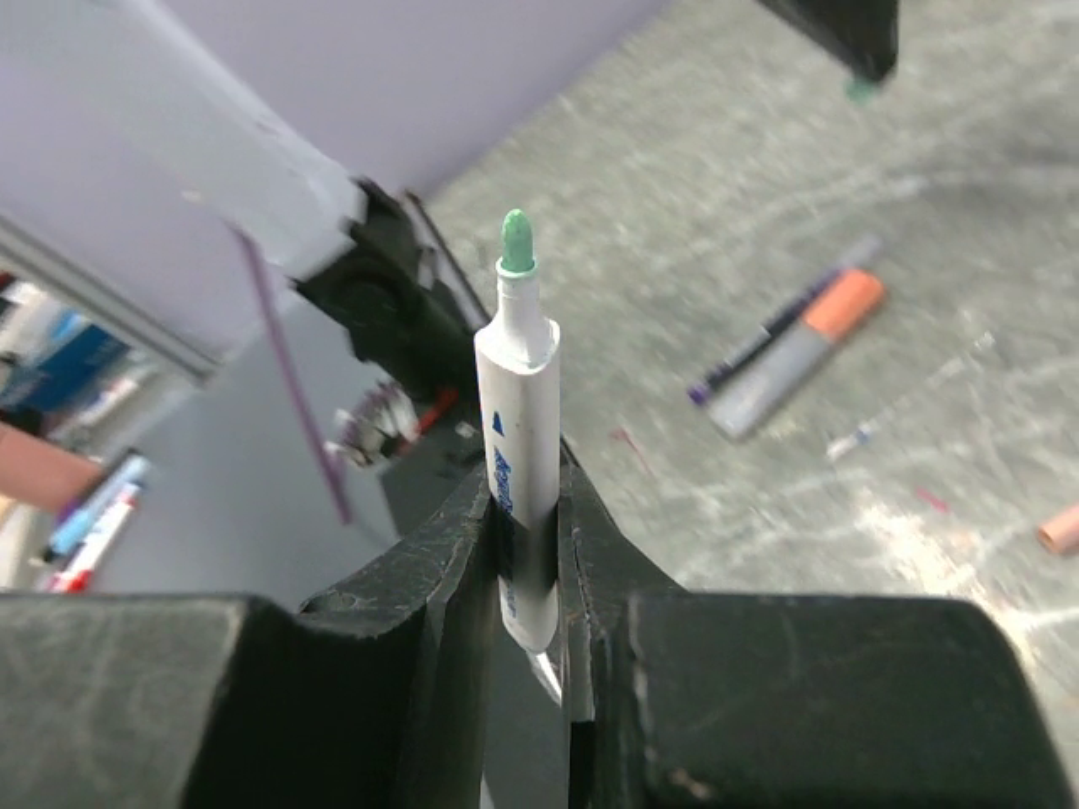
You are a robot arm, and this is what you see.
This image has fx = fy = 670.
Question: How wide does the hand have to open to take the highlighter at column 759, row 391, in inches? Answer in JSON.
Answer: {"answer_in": 1.0}

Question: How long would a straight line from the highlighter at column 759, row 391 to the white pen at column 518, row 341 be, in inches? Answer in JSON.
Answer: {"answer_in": 11.6}

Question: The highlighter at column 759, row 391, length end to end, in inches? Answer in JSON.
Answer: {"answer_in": 4.6}

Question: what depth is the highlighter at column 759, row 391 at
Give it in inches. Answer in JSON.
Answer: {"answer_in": 14.3}

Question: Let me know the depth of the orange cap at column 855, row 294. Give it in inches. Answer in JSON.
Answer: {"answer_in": 14.1}

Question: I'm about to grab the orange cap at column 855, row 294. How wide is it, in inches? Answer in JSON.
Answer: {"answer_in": 0.9}

